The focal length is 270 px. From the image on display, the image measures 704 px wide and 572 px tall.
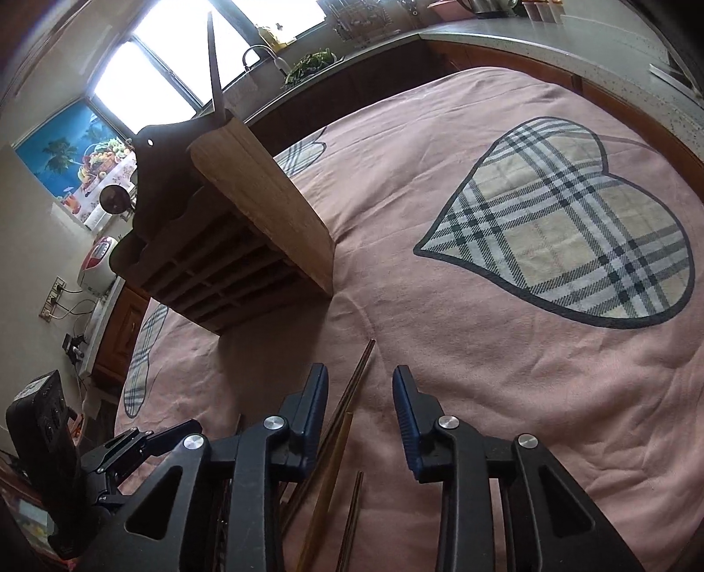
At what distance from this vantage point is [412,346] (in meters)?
0.143

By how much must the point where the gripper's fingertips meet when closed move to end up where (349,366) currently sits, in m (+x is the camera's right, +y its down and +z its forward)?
(-0.006, 0.001, 0.027)

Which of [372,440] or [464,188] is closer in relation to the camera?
[372,440]

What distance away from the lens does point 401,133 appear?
273 millimetres

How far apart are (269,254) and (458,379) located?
12.8 centimetres

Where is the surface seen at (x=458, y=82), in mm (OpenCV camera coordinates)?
(154, -335, 292)

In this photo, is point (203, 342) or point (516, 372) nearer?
point (516, 372)

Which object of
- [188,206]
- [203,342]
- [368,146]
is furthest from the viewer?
[368,146]

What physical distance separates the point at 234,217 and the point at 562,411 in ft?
0.616

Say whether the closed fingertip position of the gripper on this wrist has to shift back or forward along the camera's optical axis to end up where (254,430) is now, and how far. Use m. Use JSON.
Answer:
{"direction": "back", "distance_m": 0.055}

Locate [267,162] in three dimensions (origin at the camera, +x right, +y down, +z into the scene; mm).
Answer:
(-61, -95, 160)

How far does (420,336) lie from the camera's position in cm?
14.4

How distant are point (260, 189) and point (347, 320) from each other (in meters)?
0.100

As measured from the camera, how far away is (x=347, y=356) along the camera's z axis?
6.34 inches

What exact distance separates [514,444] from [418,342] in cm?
8.1

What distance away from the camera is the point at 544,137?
0.514 feet

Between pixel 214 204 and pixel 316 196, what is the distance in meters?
0.175

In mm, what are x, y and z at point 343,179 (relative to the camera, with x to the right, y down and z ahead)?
(-16, -132, 273)

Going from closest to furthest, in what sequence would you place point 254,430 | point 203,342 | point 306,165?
1. point 254,430
2. point 203,342
3. point 306,165

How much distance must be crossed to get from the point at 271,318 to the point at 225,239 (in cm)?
8.7

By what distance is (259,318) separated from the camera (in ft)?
0.725

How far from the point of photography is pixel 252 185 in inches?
5.49

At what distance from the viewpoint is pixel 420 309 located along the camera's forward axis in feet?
0.500

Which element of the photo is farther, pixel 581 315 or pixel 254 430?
pixel 581 315

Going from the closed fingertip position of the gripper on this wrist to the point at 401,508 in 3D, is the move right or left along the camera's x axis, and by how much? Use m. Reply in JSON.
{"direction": "right", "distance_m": 0.020}

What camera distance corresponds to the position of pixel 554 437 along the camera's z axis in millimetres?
82

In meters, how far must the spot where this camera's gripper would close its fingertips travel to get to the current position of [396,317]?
0.045
